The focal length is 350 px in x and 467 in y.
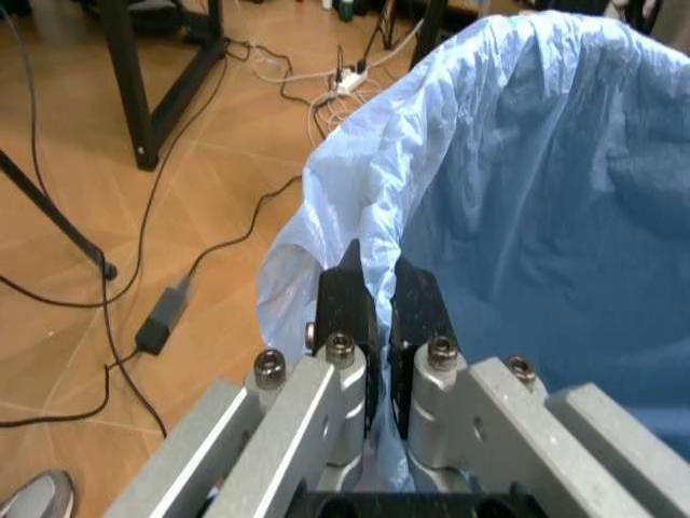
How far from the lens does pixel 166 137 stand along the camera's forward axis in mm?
1214

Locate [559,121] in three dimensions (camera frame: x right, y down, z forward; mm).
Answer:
(94, -46, 151)

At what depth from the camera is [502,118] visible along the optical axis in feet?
0.484

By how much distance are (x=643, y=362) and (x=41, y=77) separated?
1869mm

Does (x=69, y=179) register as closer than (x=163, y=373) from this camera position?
No

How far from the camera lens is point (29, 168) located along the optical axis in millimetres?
1060

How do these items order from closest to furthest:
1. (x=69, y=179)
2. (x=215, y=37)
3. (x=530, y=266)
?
(x=530, y=266) → (x=69, y=179) → (x=215, y=37)

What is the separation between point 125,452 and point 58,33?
1.622 m

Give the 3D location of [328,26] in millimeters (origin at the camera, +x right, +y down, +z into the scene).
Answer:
(-88, -1048, 2068)

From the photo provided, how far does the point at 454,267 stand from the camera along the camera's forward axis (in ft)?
0.671

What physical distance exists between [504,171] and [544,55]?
0.151ft

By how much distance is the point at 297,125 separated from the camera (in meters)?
1.410

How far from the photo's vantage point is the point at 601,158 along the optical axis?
15.9 cm

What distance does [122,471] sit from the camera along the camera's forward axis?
658 mm

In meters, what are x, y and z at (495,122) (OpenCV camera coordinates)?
(0.065, -0.044, 0.148)

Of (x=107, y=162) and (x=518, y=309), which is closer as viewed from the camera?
(x=518, y=309)

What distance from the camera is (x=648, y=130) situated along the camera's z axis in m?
0.146

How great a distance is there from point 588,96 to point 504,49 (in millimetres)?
49

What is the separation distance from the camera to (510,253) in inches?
7.65

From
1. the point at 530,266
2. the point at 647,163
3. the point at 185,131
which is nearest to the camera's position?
the point at 647,163

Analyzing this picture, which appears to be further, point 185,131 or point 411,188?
point 185,131

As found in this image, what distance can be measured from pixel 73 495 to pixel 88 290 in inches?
15.53

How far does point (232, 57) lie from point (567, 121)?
5.829ft
